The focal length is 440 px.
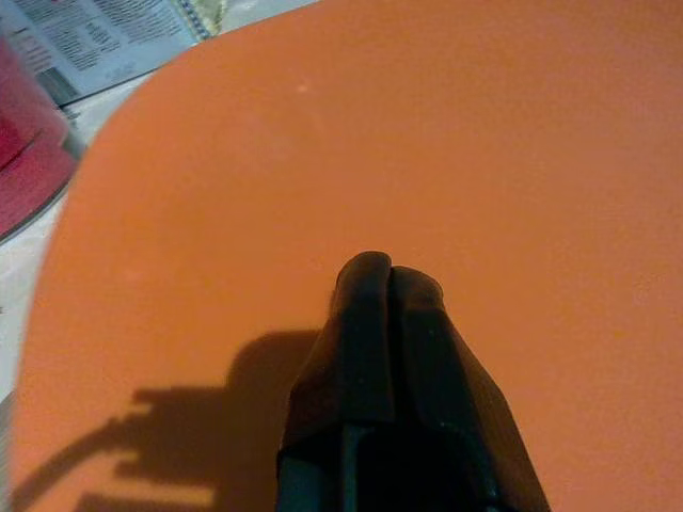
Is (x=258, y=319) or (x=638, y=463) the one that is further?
(x=258, y=319)

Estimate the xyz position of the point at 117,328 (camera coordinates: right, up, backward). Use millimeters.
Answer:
(-62, -20, -113)

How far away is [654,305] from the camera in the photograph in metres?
0.099

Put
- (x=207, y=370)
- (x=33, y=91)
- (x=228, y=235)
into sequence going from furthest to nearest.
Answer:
(x=33, y=91), (x=228, y=235), (x=207, y=370)

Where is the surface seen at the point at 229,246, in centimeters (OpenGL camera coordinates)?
(-3.4, 0.1, -12.4)

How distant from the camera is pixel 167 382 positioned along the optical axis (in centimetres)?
10.4

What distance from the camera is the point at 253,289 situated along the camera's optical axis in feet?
0.377

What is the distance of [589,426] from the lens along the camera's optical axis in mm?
87

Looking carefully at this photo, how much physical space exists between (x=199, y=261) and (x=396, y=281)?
6.6 cm

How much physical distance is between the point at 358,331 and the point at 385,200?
0.212ft

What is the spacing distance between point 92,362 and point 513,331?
106 mm

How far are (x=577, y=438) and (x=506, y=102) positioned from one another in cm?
10.1

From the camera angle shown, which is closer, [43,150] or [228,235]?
[228,235]

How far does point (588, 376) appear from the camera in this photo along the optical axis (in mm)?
93

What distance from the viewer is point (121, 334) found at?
11.2 centimetres

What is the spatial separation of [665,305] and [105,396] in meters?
0.136

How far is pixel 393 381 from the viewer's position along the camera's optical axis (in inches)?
2.46

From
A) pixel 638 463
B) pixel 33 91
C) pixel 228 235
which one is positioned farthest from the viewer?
pixel 33 91

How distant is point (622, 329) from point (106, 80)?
1.089 feet

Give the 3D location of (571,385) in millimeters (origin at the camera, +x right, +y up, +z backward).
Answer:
(48, -29, -92)

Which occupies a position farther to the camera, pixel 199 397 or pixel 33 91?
pixel 33 91

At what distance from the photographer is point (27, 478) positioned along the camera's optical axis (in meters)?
0.097

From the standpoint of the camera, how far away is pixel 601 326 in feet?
0.321
